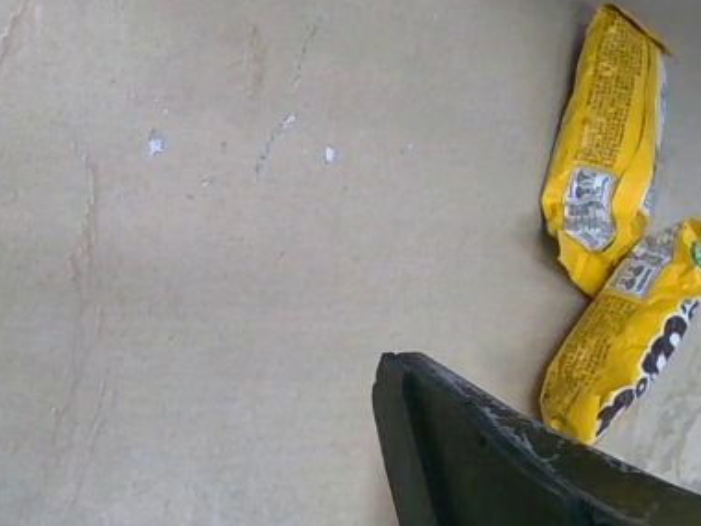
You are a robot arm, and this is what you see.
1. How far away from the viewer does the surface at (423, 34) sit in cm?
around 33.1 cm
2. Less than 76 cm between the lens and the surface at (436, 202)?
yes
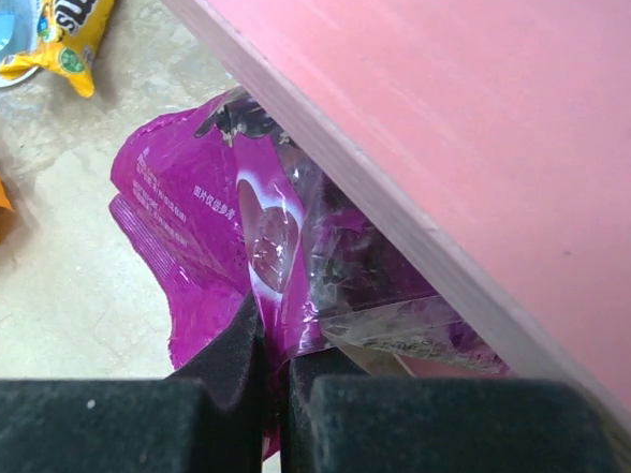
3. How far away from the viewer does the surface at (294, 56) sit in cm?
around 7.4 cm
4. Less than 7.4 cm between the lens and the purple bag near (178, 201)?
no
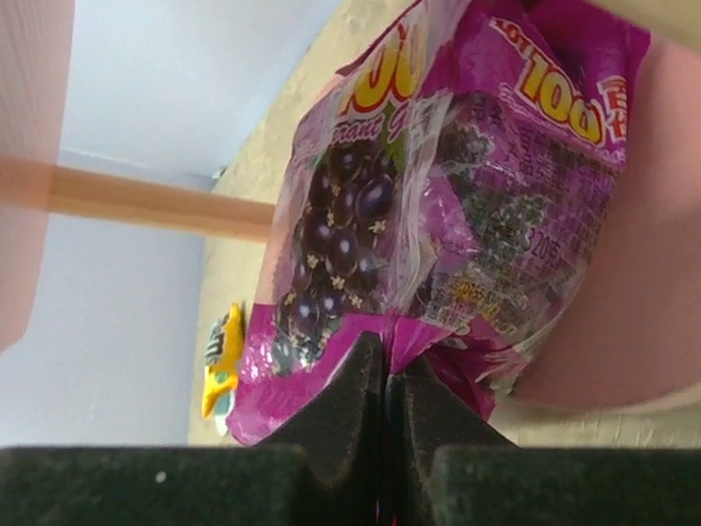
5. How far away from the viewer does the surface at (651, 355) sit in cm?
around 14.5 cm
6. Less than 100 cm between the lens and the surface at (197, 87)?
yes
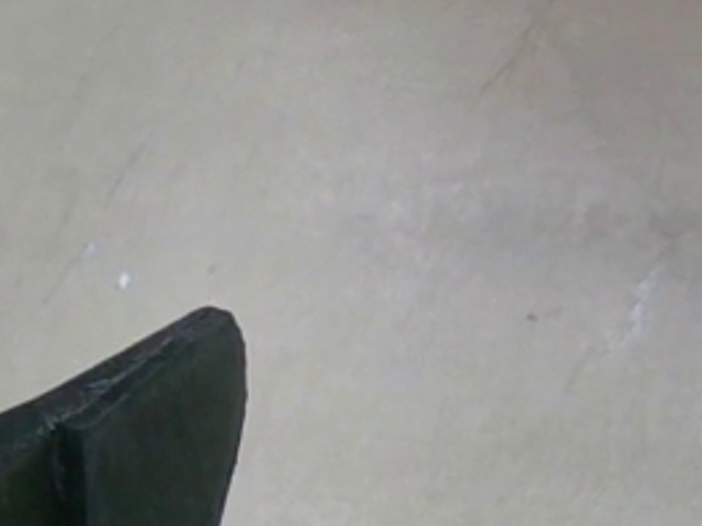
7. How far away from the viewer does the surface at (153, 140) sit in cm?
around 44.7 cm
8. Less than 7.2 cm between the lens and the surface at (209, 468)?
no
